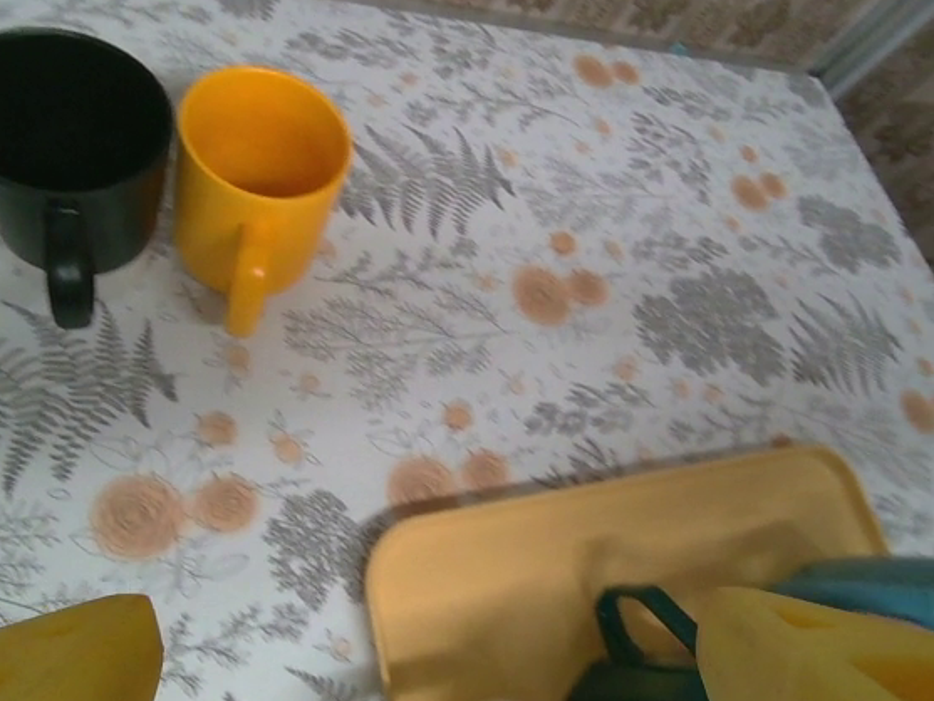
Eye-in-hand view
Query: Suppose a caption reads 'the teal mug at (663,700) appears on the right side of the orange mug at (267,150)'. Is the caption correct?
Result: yes
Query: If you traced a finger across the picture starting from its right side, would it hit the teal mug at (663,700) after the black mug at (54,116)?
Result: no
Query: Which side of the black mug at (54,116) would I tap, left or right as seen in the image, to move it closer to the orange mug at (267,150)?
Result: left
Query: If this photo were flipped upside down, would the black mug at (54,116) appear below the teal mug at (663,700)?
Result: yes
